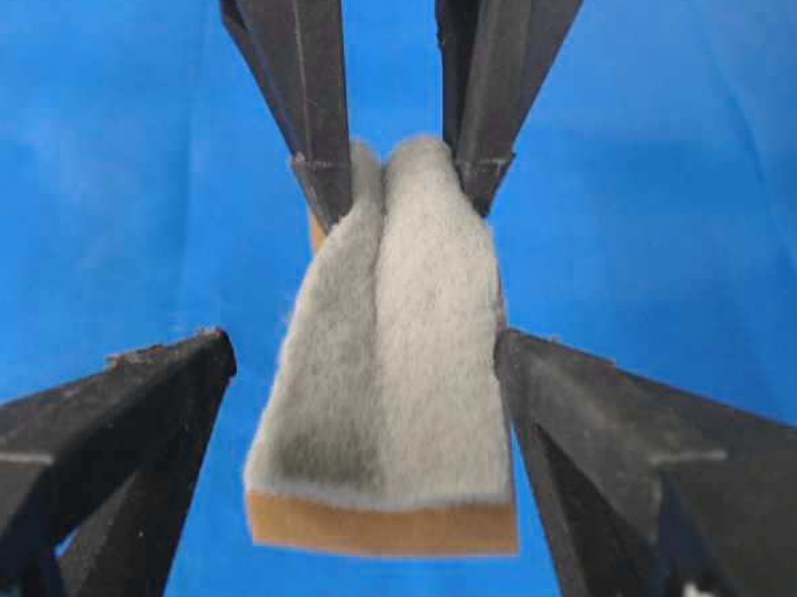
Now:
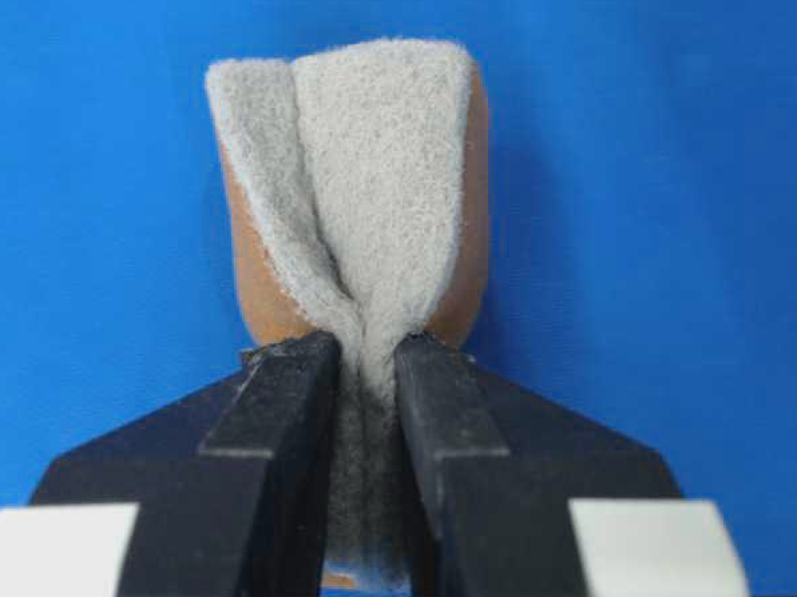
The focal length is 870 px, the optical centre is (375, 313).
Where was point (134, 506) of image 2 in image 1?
out of view
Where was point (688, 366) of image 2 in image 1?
out of view
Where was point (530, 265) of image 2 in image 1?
out of view
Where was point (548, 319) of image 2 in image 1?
out of view
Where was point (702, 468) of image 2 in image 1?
out of view
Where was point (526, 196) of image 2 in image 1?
out of view
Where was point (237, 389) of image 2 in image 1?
on the gripper
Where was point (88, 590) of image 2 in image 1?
out of view
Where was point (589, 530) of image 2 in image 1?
out of view
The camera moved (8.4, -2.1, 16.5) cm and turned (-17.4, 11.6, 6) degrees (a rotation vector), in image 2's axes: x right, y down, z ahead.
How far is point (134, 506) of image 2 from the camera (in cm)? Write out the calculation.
Same point in image 1: out of view, so can't triangulate
Depth ≈ 7.3 cm
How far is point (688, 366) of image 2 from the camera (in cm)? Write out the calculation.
Same point in image 1: out of view, so can't triangulate
Depth ≈ 19.6 cm
